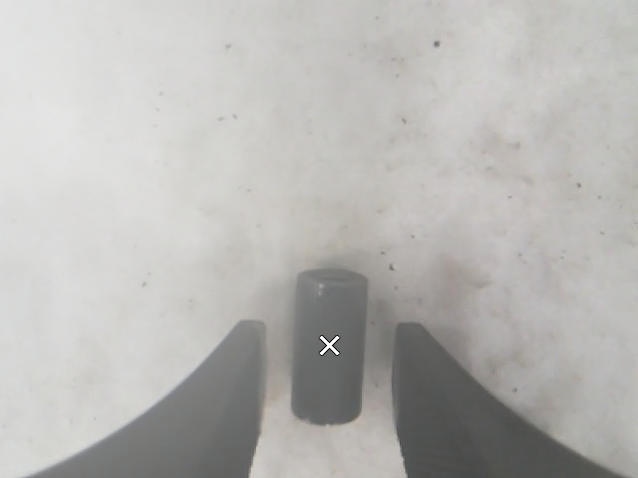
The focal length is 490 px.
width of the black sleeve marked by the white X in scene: 1.8 cm
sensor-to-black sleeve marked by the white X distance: 12.0 cm
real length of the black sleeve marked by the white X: 3.8 cm
